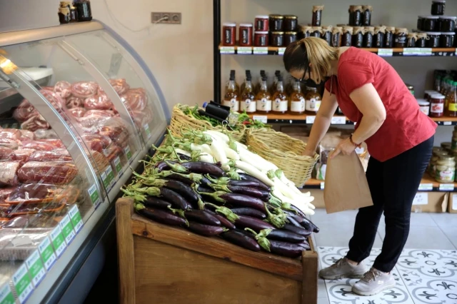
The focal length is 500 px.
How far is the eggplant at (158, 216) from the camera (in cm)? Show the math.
Edge pixels: (135, 207), (187, 225)
True span: about 21.7 cm
Span in the image = sqrt((187 - 135)^2 + (225 - 207)^2) = 55 px
Distance = focal length * true span / span in the image = 500 * 21.7 / 55 = 197.3 cm
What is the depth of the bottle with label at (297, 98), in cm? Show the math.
Edge pixels: (297, 80), (297, 113)
True span: about 29.2 cm
Span in the image = 113 - 80 = 33 px
Distance = focal length * true span / span in the image = 500 * 29.2 / 33 = 442.4 cm
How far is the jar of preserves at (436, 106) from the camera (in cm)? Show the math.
Edge pixels: (437, 93), (436, 117)
True span: about 20.8 cm
Span in the image = sqrt((437 - 436)^2 + (117 - 93)^2) = 24 px
Distance = focal length * true span / span in the image = 500 * 20.8 / 24 = 433.3 cm
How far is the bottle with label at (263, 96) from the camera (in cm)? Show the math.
Edge pixels: (262, 76), (264, 112)
True span: about 31.6 cm
Span in the image = sqrt((264 - 262)^2 + (112 - 76)^2) = 36 px
Distance = focal length * true span / span in the image = 500 * 31.6 / 36 = 438.9 cm
